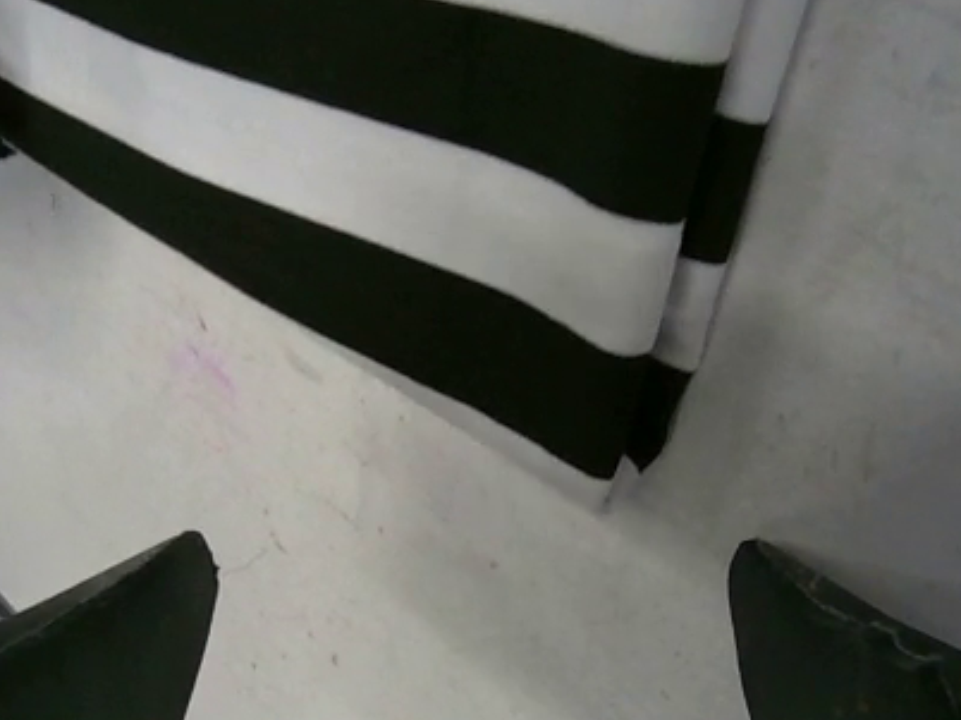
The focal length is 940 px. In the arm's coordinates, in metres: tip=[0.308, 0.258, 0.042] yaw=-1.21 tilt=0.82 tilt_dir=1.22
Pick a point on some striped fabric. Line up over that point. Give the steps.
Striped fabric: at (448, 111)
Spot straight below the gripper: (573, 506)
Gap right in the image ≈ -0.022 m
Gap up in the image ≈ 0.066 m
Image right, in the arm's axes = (cos(yaw), sin(yaw)) = (cos(-1.21), sin(-1.21)) = (0.353, -0.936)
Image up, in the arm's axes = (-sin(yaw), cos(yaw)) = (0.936, 0.353)
Move = gap right · image right + gap up · image up = -0.022 · (0.353, -0.936) + 0.066 · (0.936, 0.353) = (0.054, 0.044) m
Target = tip + move = (0.308, 0.258) + (0.054, 0.044) = (0.362, 0.302) m
Distance to move = √(0.054² + 0.044²) = 0.070 m
Lined up before the move (within 0.02 m)? 0.070 ≥ 0.02, so no
